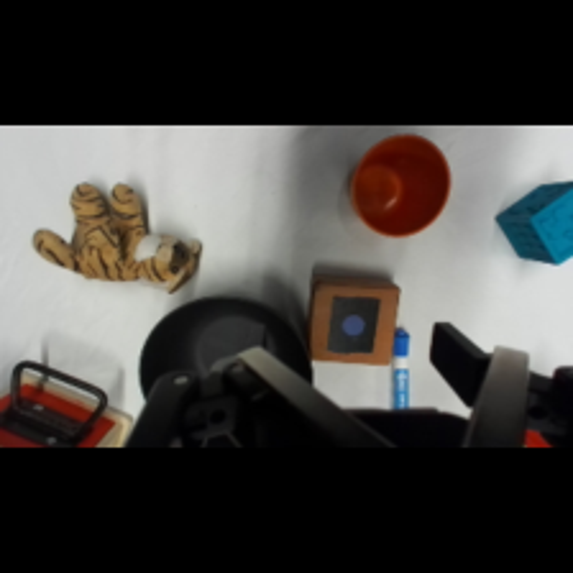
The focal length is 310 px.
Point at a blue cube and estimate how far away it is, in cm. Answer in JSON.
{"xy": [543, 223], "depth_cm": 28.1}
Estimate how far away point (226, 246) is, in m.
0.345
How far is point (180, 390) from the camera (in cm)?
9.6
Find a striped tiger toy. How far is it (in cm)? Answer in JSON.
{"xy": [116, 244], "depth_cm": 28.9}
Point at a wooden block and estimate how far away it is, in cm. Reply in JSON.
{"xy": [354, 321], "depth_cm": 32.2}
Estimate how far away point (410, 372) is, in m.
0.372
